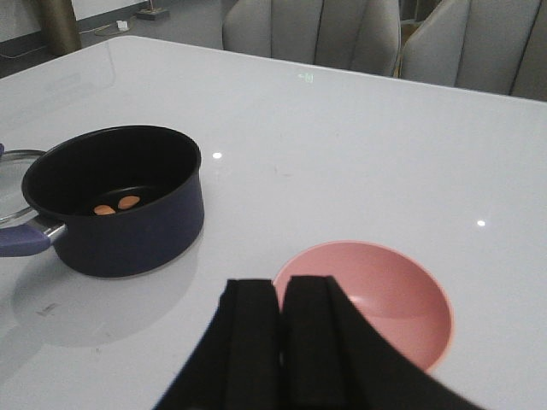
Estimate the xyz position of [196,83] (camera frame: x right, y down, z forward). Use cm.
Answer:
(-14.8, -22.0, 83.2)

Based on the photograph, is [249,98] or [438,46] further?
[438,46]

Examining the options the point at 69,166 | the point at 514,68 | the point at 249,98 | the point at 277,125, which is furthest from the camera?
the point at 514,68

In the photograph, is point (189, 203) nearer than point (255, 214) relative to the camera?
Yes

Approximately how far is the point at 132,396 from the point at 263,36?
1.045 meters

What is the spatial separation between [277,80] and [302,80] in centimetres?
4.9

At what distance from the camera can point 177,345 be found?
1.172 feet

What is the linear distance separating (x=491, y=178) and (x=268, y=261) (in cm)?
31.9

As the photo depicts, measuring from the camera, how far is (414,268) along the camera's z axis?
1.154 feet

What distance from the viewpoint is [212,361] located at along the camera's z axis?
0.283 feet

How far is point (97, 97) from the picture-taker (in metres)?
0.783

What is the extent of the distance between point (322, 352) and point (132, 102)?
0.752m

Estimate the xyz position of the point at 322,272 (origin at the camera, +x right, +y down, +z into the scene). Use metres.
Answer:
(0.045, 0.068, 0.366)

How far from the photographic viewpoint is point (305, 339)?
0.307 ft

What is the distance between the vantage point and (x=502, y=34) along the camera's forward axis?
3.113ft

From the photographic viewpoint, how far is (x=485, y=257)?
0.433 meters

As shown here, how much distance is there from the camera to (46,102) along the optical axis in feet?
2.529

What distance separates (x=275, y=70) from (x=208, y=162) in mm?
367

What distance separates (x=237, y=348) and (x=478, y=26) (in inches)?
42.11

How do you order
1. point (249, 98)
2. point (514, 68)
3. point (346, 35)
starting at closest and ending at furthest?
point (249, 98)
point (514, 68)
point (346, 35)

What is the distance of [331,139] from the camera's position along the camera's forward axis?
2.087 ft

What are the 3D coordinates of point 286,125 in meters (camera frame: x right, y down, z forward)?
(0.025, -0.111, 0.676)

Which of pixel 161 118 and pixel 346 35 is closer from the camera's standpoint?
pixel 161 118
